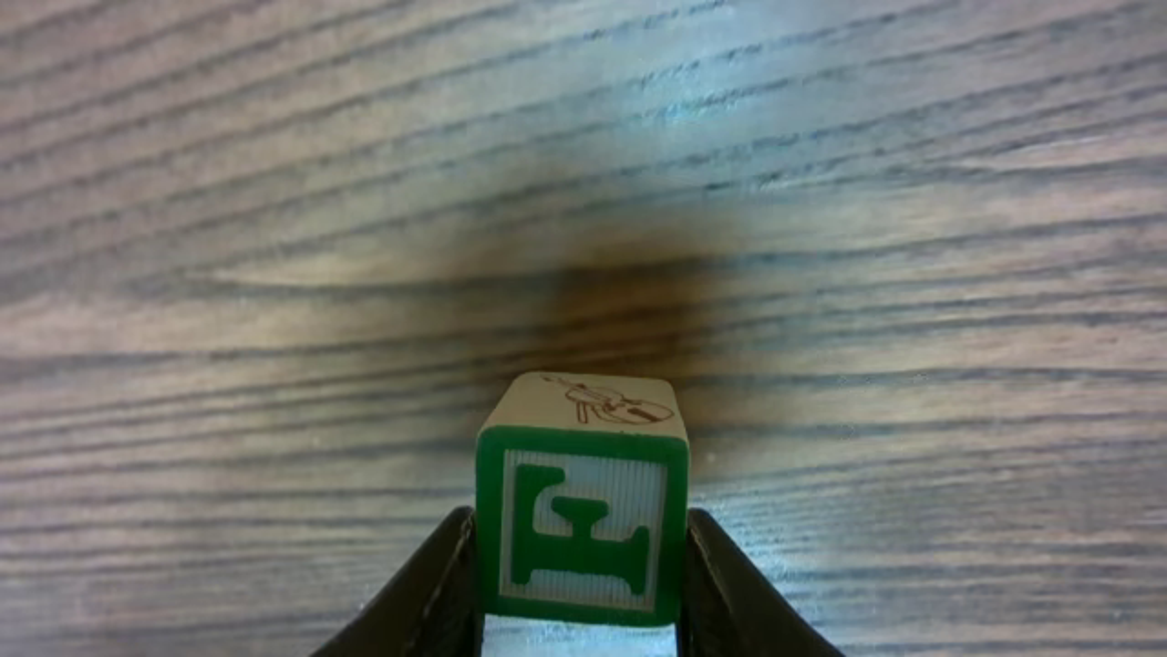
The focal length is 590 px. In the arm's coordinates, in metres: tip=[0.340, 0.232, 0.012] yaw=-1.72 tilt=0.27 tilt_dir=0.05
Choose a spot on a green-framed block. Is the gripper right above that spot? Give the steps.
Green-framed block: at (584, 502)
Spot straight below the gripper: (576, 543)
Gap right in the image ≈ 0.002 m
Gap up in the image ≈ 0.012 m
Image right, in the arm's axes = (cos(yaw), sin(yaw)) = (cos(-1.72), sin(-1.72)) = (-0.149, -0.989)
Image up, in the arm's axes = (-sin(yaw), cos(yaw)) = (0.989, -0.149)
Move = gap right × image right + gap up × image up = 0.002 × (-0.149, -0.989) + 0.012 × (0.989, -0.149) = (0.012, -0.004) m
Goal = tip + move = (0.340, 0.232) + (0.012, -0.004) = (0.352, 0.228) m
Distance to move = √(0.012² + (-0.004)²) = 0.013 m
Lined up (within 0.02 m)? 0.013 < 0.02, so yes
